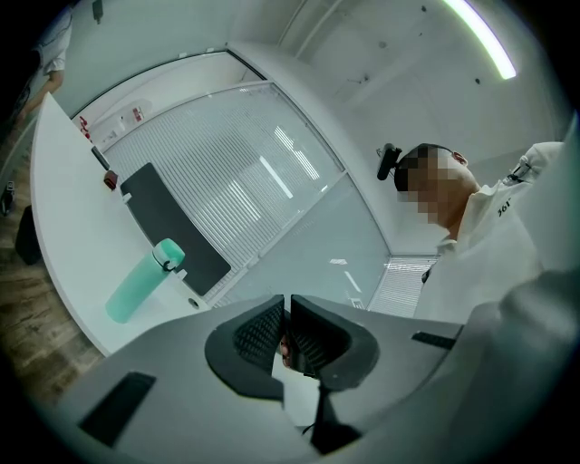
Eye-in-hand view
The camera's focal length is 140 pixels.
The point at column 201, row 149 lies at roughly 73.9 centimeters from the camera.
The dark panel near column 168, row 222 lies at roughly 60.0 centimeters from the camera.
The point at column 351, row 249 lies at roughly 123.3 centimeters from the camera.
